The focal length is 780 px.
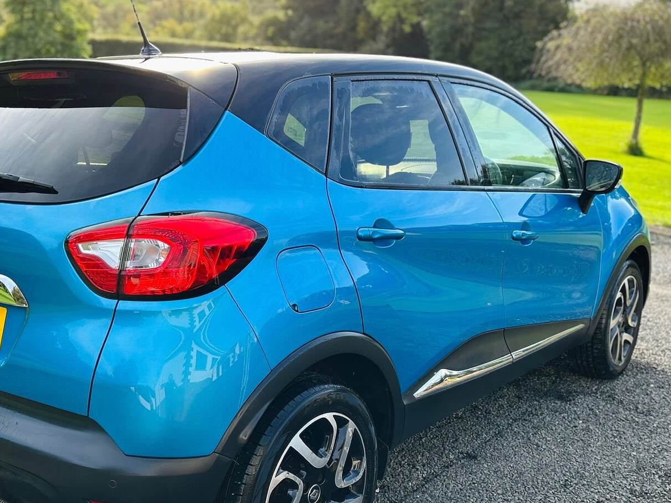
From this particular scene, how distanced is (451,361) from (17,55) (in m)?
28.2

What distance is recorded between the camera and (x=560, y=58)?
2188 cm

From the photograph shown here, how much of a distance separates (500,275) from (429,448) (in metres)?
0.99

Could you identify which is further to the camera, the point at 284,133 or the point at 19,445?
the point at 284,133

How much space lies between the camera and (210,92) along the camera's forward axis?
8.00ft

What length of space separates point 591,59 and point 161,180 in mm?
20719

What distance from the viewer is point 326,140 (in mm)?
2714

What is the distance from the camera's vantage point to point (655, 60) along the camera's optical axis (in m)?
20.8

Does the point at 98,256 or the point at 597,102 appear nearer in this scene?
the point at 98,256

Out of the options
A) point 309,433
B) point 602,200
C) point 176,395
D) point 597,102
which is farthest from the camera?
point 597,102

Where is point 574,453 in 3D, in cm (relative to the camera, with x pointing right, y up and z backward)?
(119, -101, -390)

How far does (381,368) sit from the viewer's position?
9.06 feet

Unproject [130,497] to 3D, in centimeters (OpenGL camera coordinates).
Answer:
(-57, -68, -210)

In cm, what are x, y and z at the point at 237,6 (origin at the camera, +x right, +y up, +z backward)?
(-942, 2330, -7558)

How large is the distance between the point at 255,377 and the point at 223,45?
196ft

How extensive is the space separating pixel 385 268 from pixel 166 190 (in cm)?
88

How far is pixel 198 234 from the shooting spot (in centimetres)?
217

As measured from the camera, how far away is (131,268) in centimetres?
212

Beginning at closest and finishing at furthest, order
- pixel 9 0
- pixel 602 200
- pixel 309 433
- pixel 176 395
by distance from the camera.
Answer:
pixel 176 395
pixel 309 433
pixel 602 200
pixel 9 0

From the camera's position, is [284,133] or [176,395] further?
[284,133]

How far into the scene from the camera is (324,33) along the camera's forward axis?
6852 centimetres

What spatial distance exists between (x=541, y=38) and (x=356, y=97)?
54.7m

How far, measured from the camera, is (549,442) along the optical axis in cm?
401
